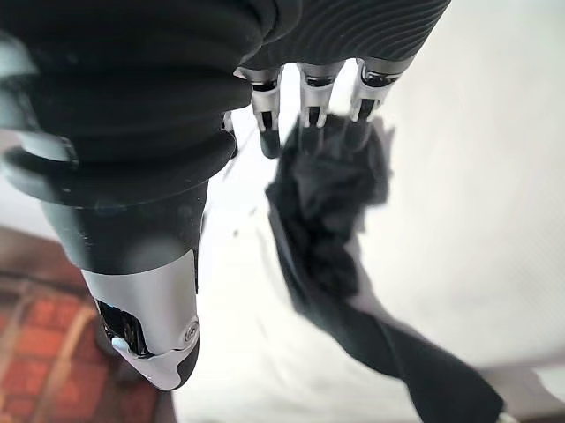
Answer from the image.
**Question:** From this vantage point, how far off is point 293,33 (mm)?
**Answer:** Its depth is about 84 mm.

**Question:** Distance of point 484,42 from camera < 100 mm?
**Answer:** no

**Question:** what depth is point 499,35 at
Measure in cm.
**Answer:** 30.7 cm or so.

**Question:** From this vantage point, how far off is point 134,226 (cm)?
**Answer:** I'd estimate 6.1 cm.

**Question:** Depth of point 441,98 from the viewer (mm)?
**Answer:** I'd say 345 mm.

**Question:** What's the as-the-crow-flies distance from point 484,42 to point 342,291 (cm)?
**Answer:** Estimated: 33.5 cm.

